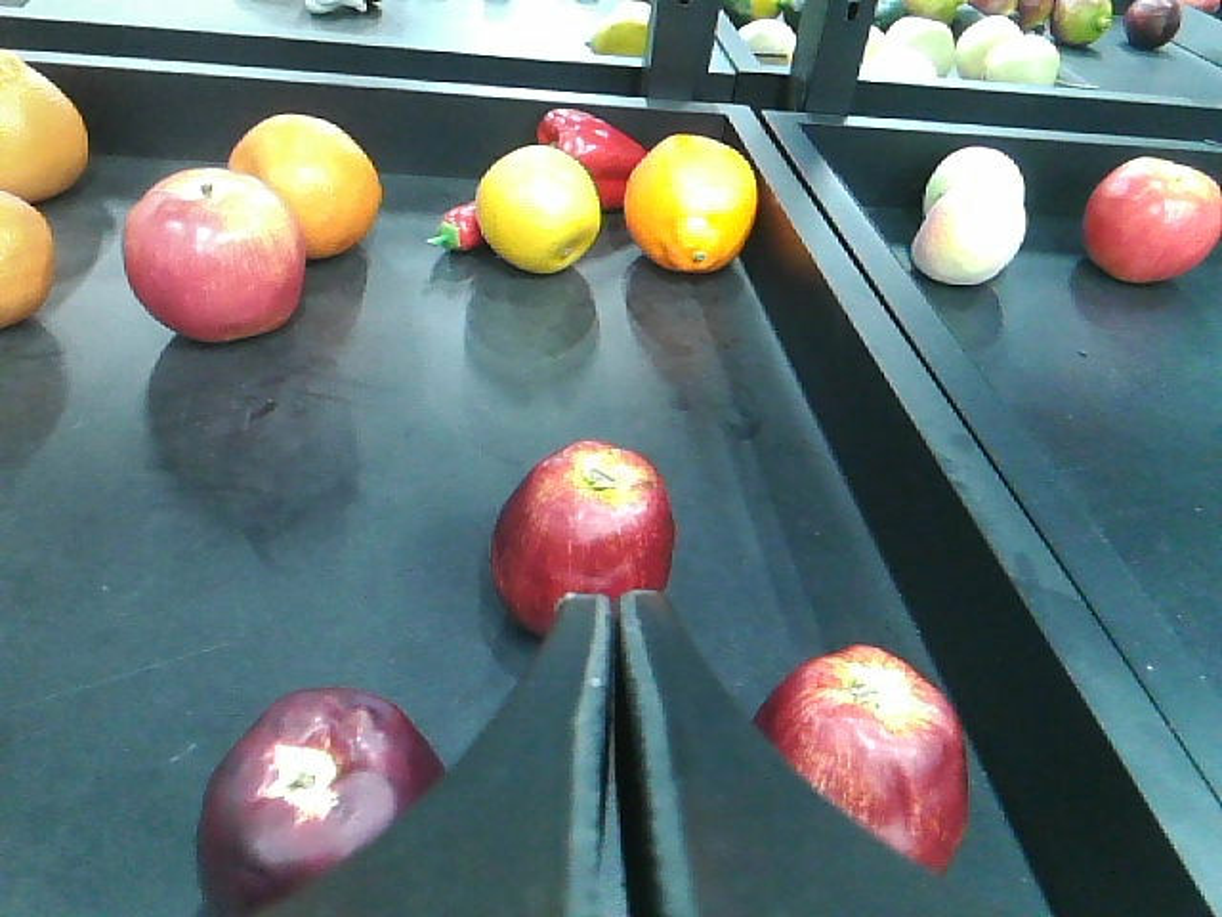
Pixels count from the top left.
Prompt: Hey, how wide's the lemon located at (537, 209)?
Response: 8.4 centimeters

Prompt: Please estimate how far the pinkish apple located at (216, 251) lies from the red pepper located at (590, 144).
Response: 31.6 centimeters

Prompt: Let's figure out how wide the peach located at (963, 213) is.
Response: 6.9 centimeters

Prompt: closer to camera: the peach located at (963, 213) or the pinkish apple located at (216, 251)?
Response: the pinkish apple

